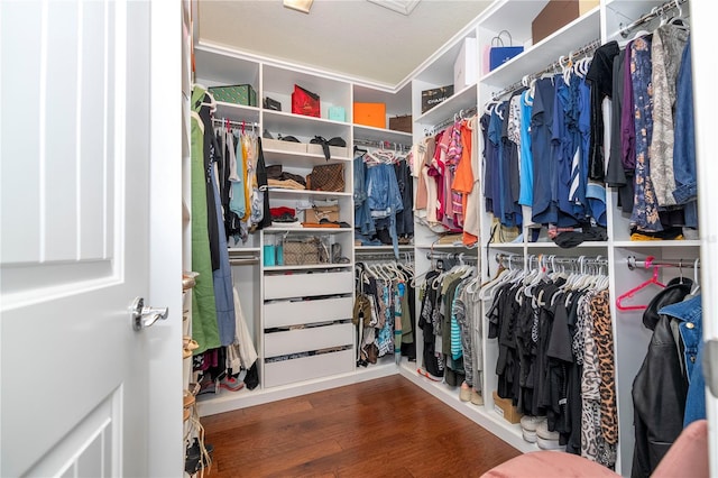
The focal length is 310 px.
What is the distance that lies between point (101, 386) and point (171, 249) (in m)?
0.46

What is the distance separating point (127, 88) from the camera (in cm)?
57

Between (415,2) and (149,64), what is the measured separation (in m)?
1.83

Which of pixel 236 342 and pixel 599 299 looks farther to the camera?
pixel 236 342

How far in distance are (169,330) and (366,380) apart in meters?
2.00

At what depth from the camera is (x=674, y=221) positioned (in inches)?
43.4

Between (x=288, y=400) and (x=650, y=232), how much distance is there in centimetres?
231

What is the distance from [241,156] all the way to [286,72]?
84 cm

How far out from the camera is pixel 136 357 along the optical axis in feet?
2.05

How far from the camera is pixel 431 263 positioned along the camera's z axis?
104 inches

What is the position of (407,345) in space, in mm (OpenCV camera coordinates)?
(433, 940, 2709)

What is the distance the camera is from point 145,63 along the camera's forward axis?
685 mm

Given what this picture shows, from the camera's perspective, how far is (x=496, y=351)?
193cm

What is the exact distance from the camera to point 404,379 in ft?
8.43

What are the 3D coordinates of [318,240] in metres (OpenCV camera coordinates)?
(-0.34, 0.01, 2.55)

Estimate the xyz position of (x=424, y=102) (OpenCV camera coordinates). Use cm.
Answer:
(54, -112, 252)

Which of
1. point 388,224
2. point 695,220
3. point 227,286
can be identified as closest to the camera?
point 695,220

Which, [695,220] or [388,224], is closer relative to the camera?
[695,220]

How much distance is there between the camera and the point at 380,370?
2.62m

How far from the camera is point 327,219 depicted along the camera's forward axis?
8.71 feet

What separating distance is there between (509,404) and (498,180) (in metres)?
1.32

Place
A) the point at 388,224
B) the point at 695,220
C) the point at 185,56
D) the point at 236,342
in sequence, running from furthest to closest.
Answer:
the point at 388,224 > the point at 236,342 > the point at 185,56 > the point at 695,220
